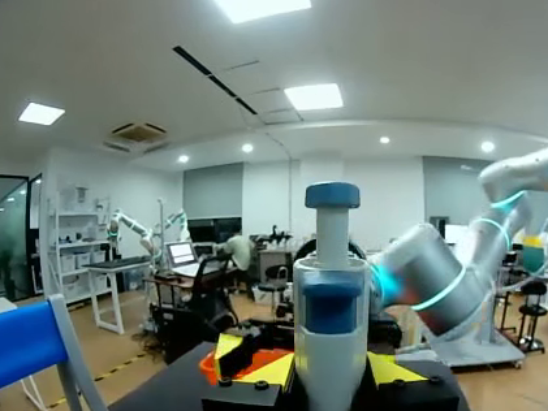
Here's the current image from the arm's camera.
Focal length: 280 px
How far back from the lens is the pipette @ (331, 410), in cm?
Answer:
The depth is 7.7 cm.
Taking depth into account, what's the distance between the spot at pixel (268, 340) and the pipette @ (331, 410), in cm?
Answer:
14.5 cm
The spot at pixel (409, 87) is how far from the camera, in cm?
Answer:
That's 262.7 cm.
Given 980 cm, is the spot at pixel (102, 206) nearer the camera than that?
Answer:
yes
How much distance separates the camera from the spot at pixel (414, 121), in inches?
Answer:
I'd estimate 133.8 in.
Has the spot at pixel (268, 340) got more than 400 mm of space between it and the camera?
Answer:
no
